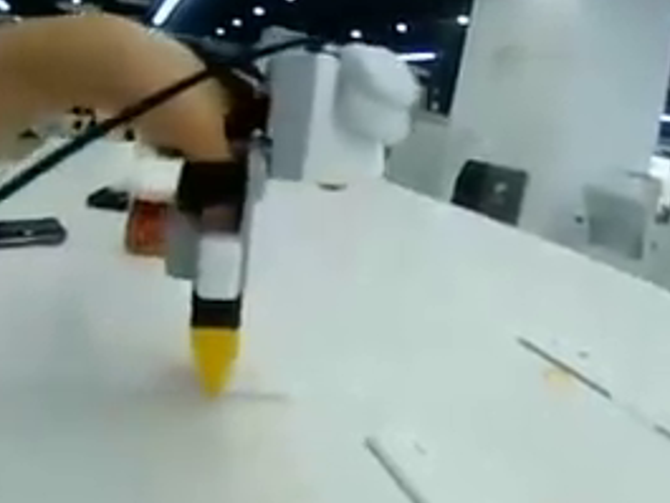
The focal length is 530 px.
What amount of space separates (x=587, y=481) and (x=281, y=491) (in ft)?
0.57

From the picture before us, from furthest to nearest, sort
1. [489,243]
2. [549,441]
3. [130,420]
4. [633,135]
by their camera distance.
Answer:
1. [633,135]
2. [489,243]
3. [549,441]
4. [130,420]

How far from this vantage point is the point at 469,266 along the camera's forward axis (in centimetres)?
72.6

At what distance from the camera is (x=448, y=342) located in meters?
0.44

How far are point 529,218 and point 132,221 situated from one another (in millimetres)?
2803

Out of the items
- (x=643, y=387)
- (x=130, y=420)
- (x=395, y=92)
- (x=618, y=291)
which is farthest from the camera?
(x=618, y=291)

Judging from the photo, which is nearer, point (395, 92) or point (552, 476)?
point (395, 92)

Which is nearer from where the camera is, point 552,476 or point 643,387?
point 552,476

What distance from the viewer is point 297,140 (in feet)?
0.71

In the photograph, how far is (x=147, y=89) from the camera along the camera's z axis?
20.7 centimetres

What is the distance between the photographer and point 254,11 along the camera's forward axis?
18.668 ft

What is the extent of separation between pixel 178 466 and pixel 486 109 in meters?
3.47

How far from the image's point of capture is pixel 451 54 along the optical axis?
452.4 centimetres

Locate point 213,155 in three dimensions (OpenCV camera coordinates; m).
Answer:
(-0.055, -0.044, 0.235)

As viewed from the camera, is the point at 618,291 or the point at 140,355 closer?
the point at 140,355

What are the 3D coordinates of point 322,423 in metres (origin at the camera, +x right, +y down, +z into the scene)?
(-0.008, 0.098, 0.294)

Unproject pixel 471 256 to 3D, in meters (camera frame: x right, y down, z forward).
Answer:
(0.206, 0.007, 0.785)

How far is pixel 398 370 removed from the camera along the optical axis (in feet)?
1.24

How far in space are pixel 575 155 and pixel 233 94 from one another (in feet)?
10.06

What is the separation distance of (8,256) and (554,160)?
9.533 feet

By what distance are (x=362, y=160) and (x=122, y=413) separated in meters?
0.18

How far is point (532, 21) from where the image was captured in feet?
9.84

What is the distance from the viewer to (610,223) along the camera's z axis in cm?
249.1
